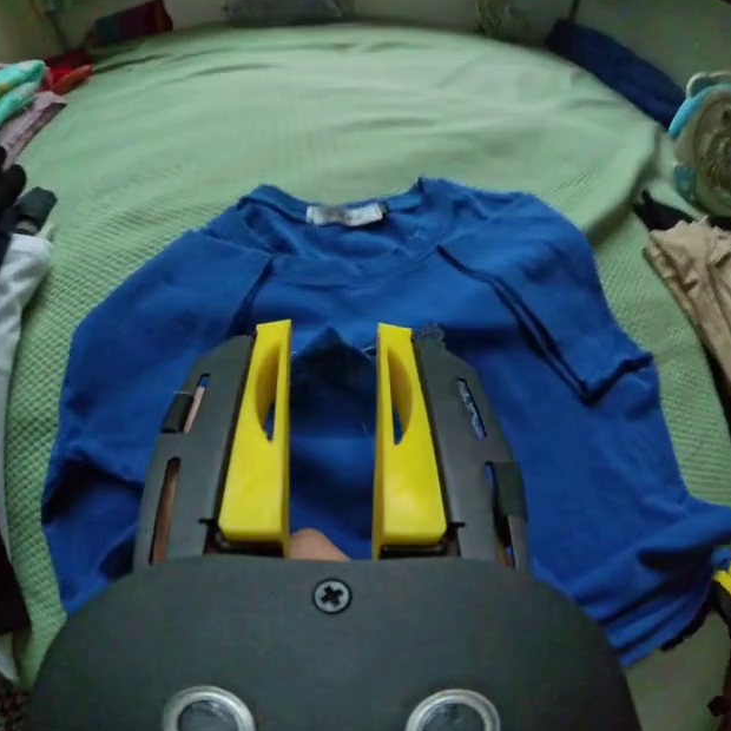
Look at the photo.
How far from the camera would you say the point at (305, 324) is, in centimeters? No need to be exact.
about 23 cm
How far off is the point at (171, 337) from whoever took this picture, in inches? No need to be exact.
about 8 in
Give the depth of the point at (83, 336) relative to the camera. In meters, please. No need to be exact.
about 0.18 m
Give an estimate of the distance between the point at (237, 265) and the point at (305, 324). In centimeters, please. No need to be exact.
about 7 cm
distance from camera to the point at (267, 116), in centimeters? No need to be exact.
about 37 cm
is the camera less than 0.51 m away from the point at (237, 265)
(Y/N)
Y
